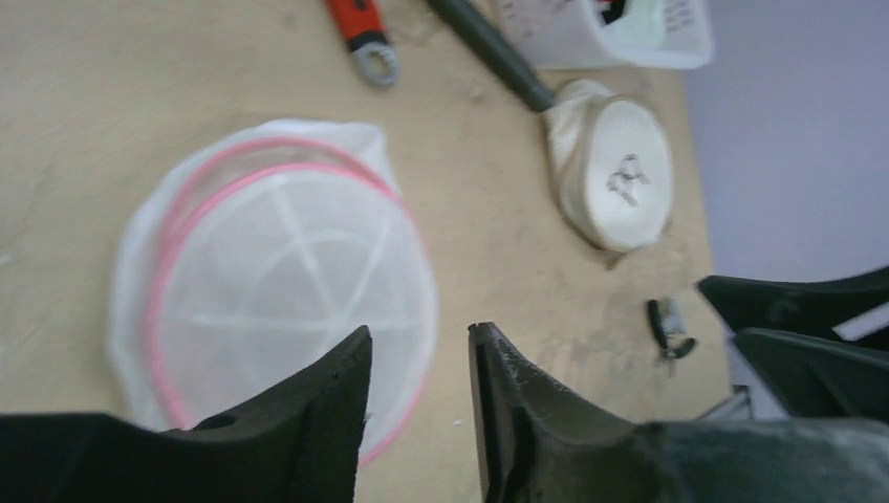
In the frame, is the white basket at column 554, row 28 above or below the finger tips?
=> above
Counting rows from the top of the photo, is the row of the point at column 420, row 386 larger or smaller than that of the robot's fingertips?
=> larger
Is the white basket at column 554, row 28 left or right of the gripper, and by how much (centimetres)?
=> right by 8.9cm
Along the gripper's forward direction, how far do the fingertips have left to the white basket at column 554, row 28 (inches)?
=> about 11.4in
